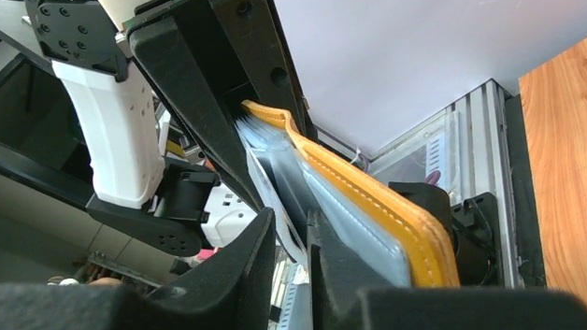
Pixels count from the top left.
| jaw tip to the yellow cover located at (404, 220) distance (cm) | 6.0 |
